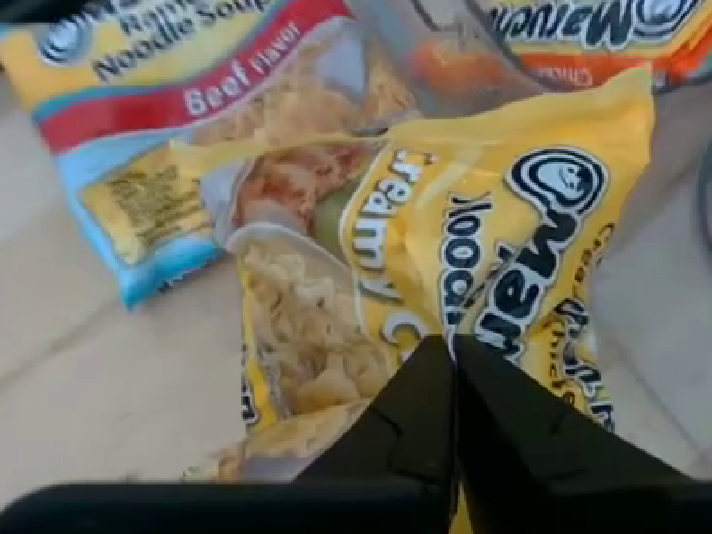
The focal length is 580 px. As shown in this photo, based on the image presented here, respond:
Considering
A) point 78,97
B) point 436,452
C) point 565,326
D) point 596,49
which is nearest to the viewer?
point 436,452

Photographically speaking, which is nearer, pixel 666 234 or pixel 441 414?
pixel 441 414

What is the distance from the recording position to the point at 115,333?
0.758 feet

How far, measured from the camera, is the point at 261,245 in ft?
0.41

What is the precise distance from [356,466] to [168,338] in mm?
184

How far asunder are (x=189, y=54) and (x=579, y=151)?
15.5cm

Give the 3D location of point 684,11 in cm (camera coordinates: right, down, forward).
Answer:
(9.2, -7.1, 15.5)

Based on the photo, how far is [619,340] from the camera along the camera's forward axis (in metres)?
0.23

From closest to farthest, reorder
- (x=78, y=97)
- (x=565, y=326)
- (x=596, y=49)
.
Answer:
(x=565, y=326) → (x=596, y=49) → (x=78, y=97)

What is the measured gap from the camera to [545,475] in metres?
0.06

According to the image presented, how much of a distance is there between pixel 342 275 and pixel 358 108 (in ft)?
0.39

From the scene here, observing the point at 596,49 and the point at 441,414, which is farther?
the point at 596,49

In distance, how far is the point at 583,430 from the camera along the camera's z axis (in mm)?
67

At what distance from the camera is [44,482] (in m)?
0.22

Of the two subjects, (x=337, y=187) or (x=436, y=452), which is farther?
(x=337, y=187)

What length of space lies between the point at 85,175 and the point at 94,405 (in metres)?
0.09

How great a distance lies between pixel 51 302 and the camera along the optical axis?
0.23 metres

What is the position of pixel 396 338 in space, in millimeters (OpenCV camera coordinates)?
(8, 14, 111)

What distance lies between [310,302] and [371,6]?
18.3 cm

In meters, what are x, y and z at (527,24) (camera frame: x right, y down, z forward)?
(0.057, -0.081, 0.189)

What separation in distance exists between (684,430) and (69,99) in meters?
0.26

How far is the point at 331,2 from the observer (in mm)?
227

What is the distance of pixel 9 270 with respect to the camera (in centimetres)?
23.5
